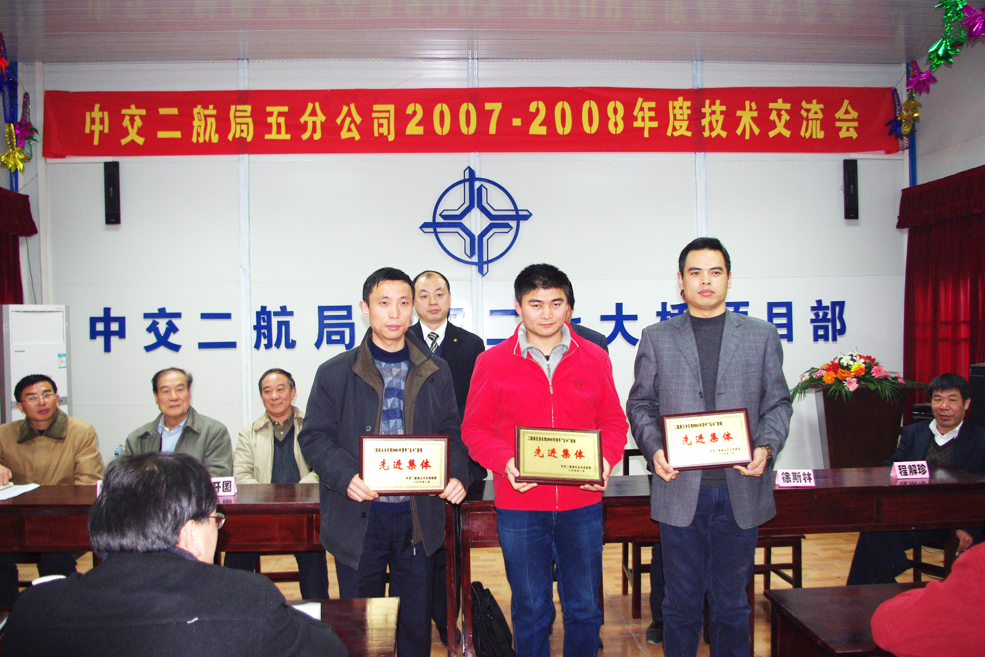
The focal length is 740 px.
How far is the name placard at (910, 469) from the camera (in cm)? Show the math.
Opposite edges: (891, 471), (928, 469)
Actual span ≈ 17.3 cm
Span in the image = √((928 − 891)² + (471 − 469)²) = 37 px
Distance = focal length × actual span / span in the image = 740 × 17.3 / 37 = 346.0 cm
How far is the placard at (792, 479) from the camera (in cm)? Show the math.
Opposite edges: (775, 478), (814, 478)
Actual span ≈ 17.3 cm
Span in the image = 814 − 775 = 39 px
Distance = focal length × actual span / span in the image = 740 × 17.3 / 39 = 328.3 cm
